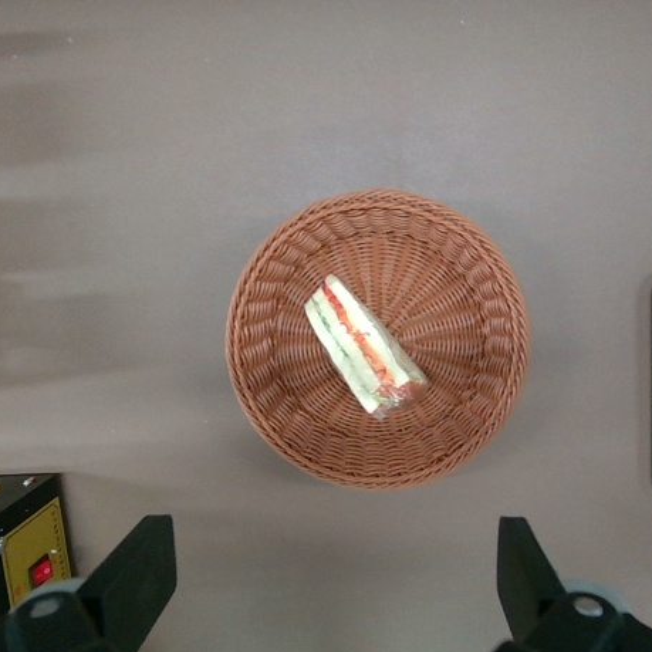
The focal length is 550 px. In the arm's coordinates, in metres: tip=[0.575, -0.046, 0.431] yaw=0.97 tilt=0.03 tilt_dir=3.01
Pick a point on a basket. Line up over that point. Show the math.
Basket: at (426, 270)
Where the gripper would land: (371, 358)
Offset right in the image ≈ 0.055 m
Offset up in the image ≈ 0.076 m
Image right, in the arm's axes = (cos(yaw), sin(yaw)) = (cos(0.97), sin(0.97)) = (0.565, 0.825)
Image up, in the arm's axes = (-sin(yaw), cos(yaw)) = (-0.825, 0.565)
Move = offset right · image right + offset up · image up = 0.055 · (0.565, 0.825) + 0.076 · (-0.825, 0.565) = (-0.032, 0.088) m
Goal = tip + move = (0.575, -0.046) + (-0.032, 0.088) = (0.543, 0.042) m
Distance to move = √((-0.032)² + 0.088²) = 0.094 m
Lined up already (within 0.02 m)? 0.094 ≥ 0.02, so no
